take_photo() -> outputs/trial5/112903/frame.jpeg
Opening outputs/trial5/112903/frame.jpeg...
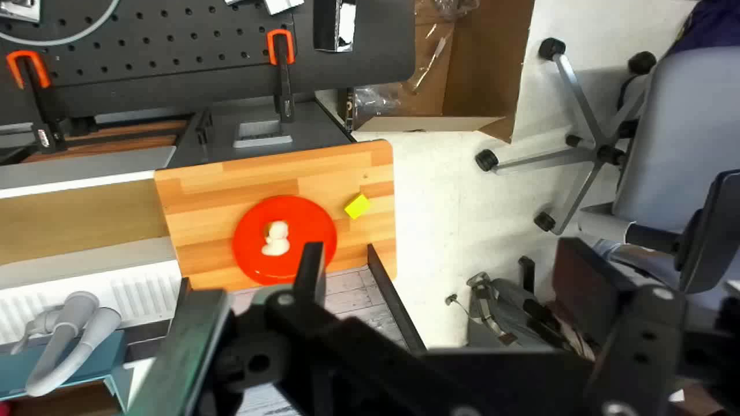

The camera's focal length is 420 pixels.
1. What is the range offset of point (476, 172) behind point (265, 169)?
26.6 in.
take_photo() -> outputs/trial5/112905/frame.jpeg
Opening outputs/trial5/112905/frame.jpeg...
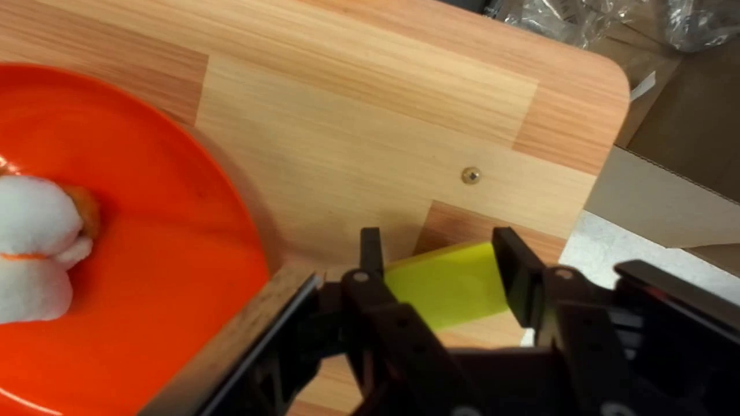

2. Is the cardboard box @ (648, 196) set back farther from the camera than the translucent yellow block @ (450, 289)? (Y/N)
Y.
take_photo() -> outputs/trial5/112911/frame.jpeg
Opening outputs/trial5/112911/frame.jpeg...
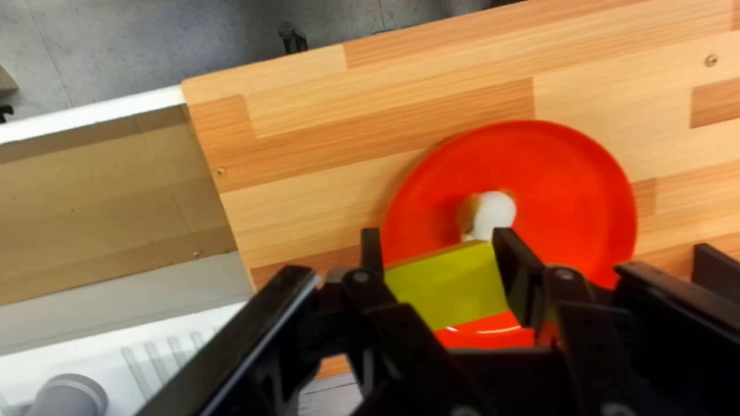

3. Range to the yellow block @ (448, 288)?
6.3 in.
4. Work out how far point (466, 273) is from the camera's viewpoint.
6.3 in.
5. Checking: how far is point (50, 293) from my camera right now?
16.5 in.
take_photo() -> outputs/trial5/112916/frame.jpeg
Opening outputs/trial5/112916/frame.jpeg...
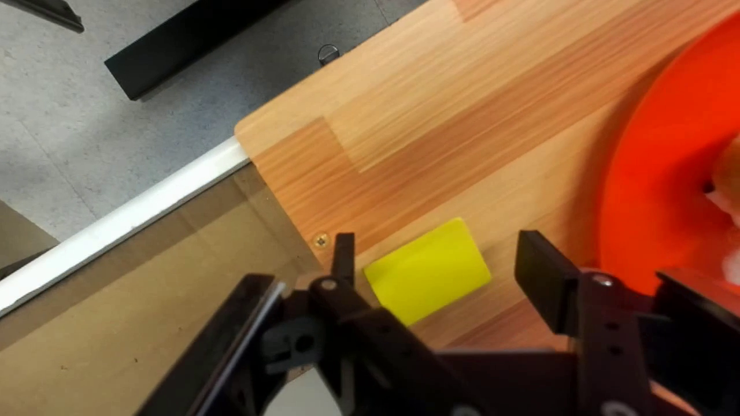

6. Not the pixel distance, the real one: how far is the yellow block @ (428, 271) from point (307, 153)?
2.9 in.
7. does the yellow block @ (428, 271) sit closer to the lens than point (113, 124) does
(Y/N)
Y.
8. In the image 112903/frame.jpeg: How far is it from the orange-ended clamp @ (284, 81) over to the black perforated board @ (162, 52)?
5.7 in.
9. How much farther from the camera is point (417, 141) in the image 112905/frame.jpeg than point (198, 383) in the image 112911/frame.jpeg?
4.1 in.
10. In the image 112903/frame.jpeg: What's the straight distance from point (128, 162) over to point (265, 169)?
10.2 in.
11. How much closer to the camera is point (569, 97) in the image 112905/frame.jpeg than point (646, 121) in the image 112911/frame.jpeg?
4.6 in.
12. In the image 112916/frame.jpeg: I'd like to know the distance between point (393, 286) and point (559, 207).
3.3 in.
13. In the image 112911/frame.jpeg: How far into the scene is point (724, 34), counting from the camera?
11.1 in.
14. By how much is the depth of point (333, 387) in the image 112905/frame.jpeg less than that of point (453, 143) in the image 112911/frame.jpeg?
2.8 in.
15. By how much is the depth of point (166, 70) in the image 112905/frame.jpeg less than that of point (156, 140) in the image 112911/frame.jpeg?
6.7 in.
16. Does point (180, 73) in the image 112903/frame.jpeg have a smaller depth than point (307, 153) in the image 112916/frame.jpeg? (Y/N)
N.
